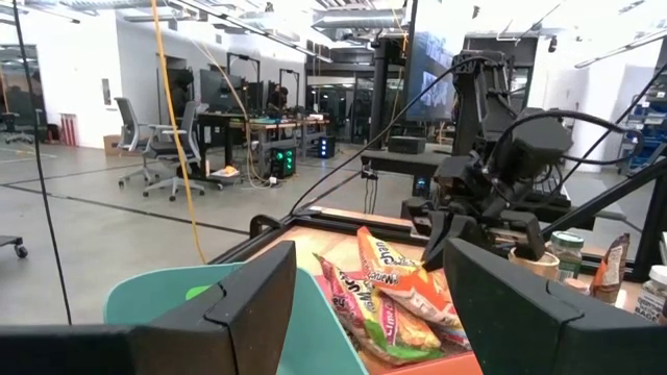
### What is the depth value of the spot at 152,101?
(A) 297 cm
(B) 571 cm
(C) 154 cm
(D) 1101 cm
B

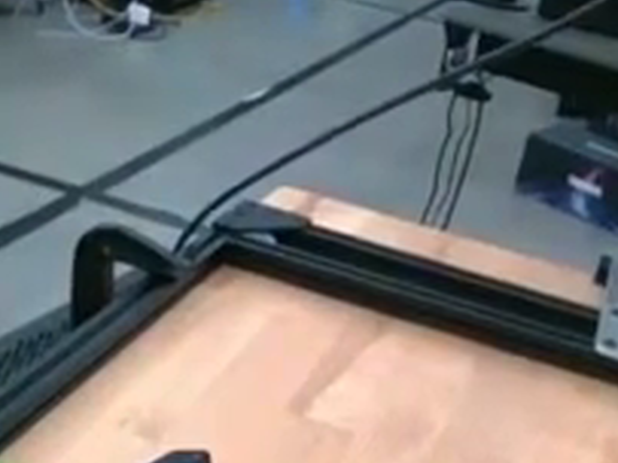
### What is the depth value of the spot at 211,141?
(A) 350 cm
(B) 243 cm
A

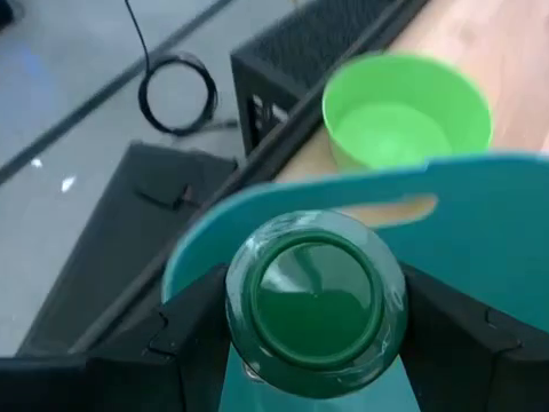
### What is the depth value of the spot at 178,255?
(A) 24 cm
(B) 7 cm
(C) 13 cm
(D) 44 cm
C

